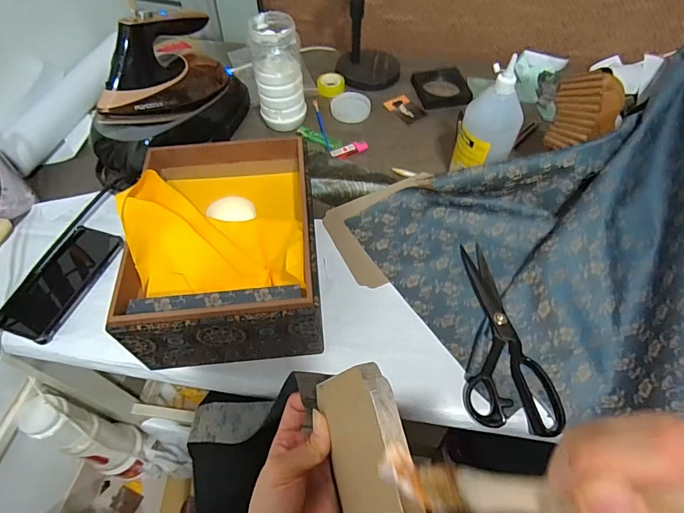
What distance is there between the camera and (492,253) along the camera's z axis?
0.577m

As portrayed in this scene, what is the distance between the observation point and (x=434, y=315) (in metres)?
0.529

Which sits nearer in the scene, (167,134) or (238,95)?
(167,134)

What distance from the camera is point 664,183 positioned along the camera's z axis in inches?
23.80

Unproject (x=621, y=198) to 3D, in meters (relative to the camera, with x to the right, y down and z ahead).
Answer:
(0.381, -0.079, 0.564)

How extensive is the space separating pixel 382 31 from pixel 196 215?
23.00 inches

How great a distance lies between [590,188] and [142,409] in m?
1.042

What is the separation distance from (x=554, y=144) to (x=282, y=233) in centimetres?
40.0

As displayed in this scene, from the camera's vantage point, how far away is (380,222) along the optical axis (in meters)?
0.603

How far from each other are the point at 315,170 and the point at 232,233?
0.658 ft

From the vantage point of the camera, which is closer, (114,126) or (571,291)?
(571,291)

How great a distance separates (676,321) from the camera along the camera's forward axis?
0.457 m

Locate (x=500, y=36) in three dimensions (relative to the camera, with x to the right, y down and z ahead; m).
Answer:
(0.317, -0.442, 0.831)

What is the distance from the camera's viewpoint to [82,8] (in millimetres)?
757

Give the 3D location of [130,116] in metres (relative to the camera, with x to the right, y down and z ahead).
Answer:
(-0.293, -0.194, 0.573)

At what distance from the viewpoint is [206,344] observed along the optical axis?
44.5 cm

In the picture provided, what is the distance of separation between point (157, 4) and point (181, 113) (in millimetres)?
419

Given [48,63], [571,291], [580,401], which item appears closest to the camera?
[580,401]

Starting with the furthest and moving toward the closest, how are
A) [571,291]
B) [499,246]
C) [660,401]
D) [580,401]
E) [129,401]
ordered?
1. [129,401]
2. [499,246]
3. [571,291]
4. [580,401]
5. [660,401]

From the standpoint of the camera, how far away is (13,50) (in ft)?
2.147

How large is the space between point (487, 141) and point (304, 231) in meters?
0.296

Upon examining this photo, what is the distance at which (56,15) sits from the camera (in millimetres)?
711

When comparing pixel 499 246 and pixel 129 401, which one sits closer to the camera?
pixel 499 246
